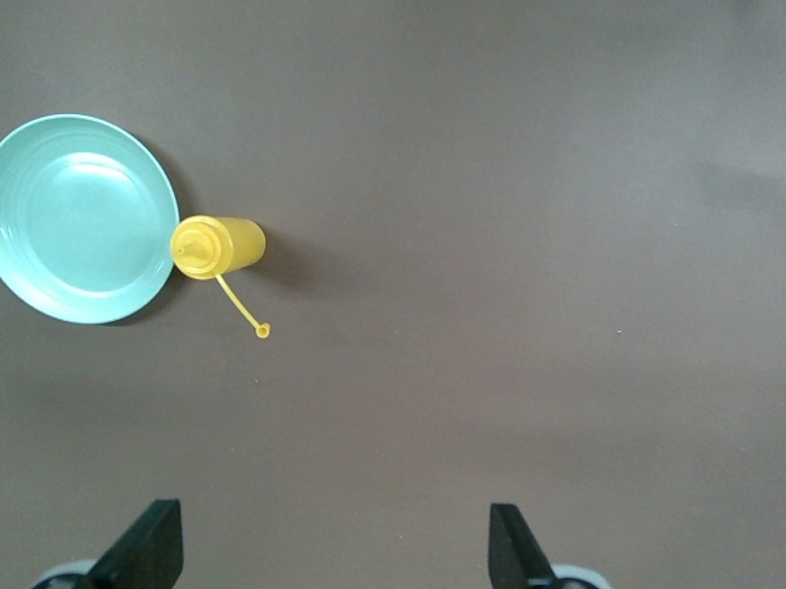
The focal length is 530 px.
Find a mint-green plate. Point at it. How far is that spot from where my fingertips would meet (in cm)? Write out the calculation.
Where the fingertips would meet: pixel (340, 515), depth: about 16.4 cm
Mint-green plate: pixel (76, 208), depth: about 52.1 cm
Forward = object depth - fingertip depth = 52.1 - 16.4 = 35.7 cm
Right of the fingertips: about -28.7 cm
Down from the fingertips: about -17.4 cm
Distance = sqrt(forward^2 + right^2 + down^2) = sqrt(35.7^2 + (-28.7)^2 + (-17.4)^2) = 49.0 cm
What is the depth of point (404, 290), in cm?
53.5
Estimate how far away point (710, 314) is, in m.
0.535
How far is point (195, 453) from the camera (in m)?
0.575
